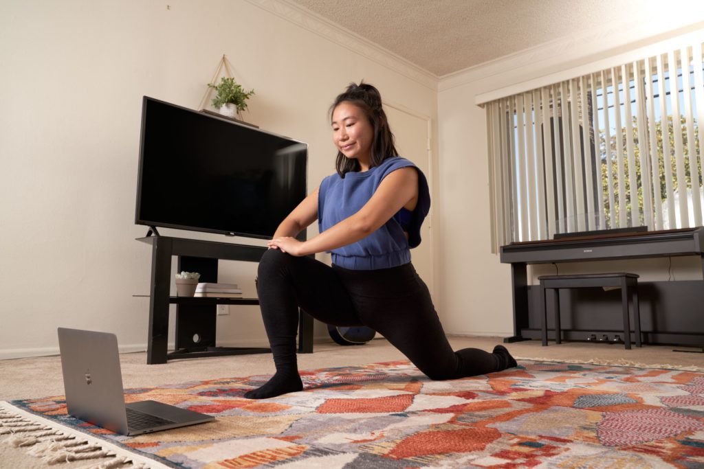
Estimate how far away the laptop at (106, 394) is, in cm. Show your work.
Edges: (58, 328), (177, 428)
Actual span ≈ 28.8 cm
Span in pixels = √((177 - 58)² + (428 - 328)²) = 155 px
Focal length ≈ 530 px
Distance = focal length × actual span / span in pixels = 530 × 28.8 / 155 = 98.5 cm
